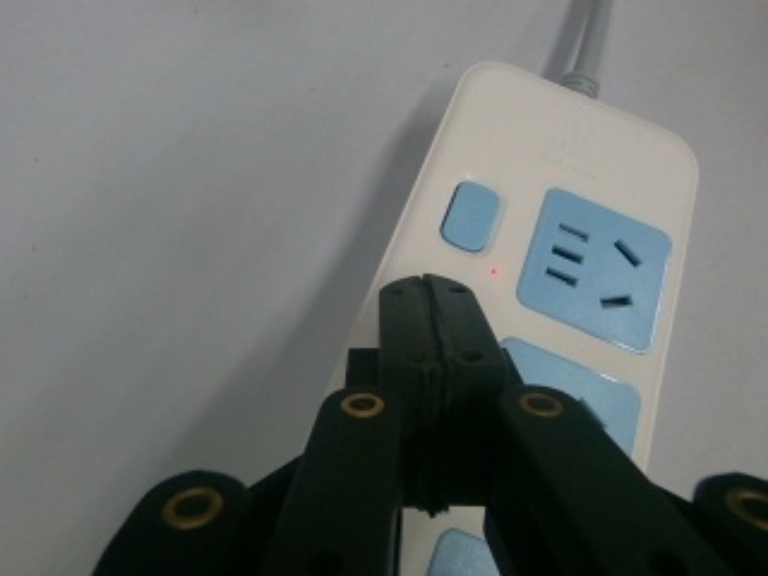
If you cut the photo vertically between the blue socket and the blue switch, would the blue switch be on the right-hand piece?
=> no
If you need the longer item, which of the blue switch or the blue socket should you not choose?
=> the blue switch
If you edit the photo so the blue socket and the blue switch trade places, would the blue switch then be on the left or right of the blue socket?
=> right
Should a claim that the blue switch takes up more space than the blue socket be corrected?
=> yes
